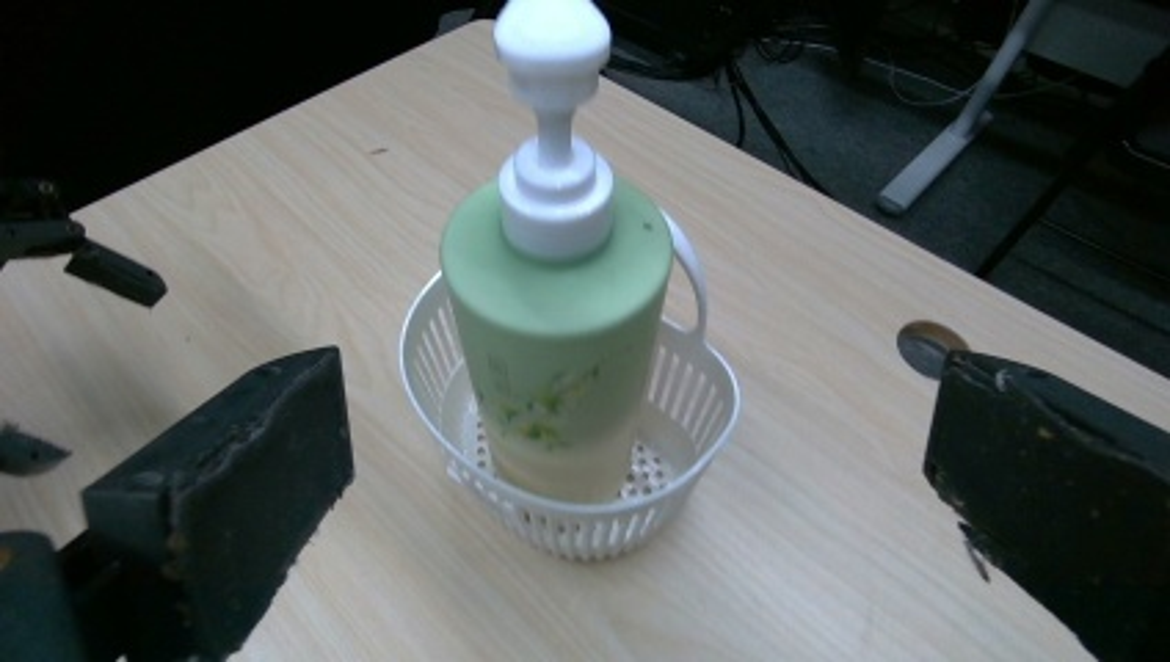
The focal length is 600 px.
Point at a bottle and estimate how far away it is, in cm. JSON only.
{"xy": [553, 255], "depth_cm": 18.5}
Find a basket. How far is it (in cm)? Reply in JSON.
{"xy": [586, 530], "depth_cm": 26.1}
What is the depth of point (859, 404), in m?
0.379
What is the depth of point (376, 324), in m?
0.406
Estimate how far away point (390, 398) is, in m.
0.373
